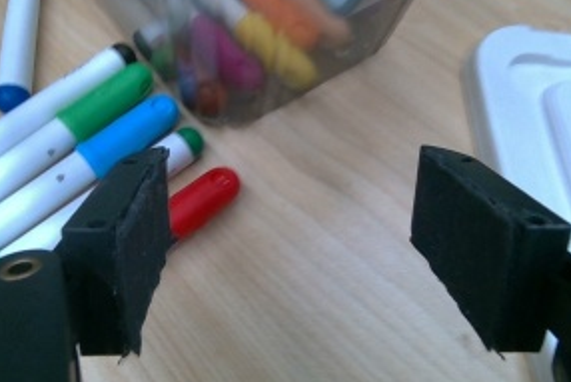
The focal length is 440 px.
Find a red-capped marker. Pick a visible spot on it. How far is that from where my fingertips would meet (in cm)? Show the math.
Where the fingertips would meet: pixel (289, 171), depth ≈ 11.2 cm
Red-capped marker: pixel (210, 193), depth ≈ 17.4 cm
Forward = object depth − fingertip depth = 17.4 − 11.2 = 6.2 cm
Right of the fingertips ≈ -2.7 cm
Down from the fingertips ≈ 1.2 cm
Straight-line distance = √(forward² + right² + down²) = √(6.2² + (-2.7)² + 1.2²) = 6.9 cm
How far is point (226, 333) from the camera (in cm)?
16.1
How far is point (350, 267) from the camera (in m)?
0.18
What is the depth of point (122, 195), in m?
0.08
